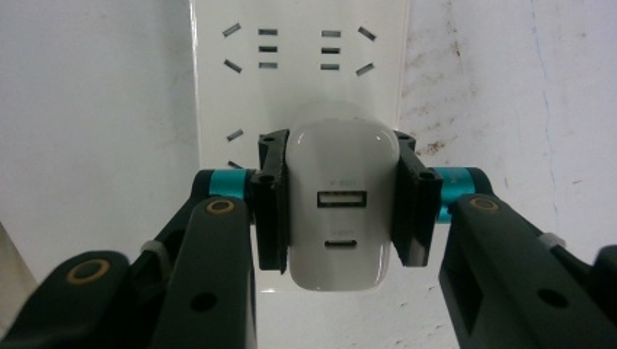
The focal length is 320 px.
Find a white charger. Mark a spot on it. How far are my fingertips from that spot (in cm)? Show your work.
Where the fingertips would meet: pixel (333, 192), depth ~ 11.2 cm
White charger: pixel (342, 208), depth ~ 9.5 cm
Forward = object depth - fingertip depth = 9.5 - 11.2 = -1.7 cm
Right of the fingertips ~ 0.2 cm
Down from the fingertips ~ 0.4 cm
Total distance = sqrt(forward**2 + right**2 + down**2) = sqrt((-1.7)**2 + 0.2**2 + 0.4**2) = 1.8 cm
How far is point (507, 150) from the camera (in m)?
0.168
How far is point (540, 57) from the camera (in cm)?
15.6
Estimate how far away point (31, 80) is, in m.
0.158
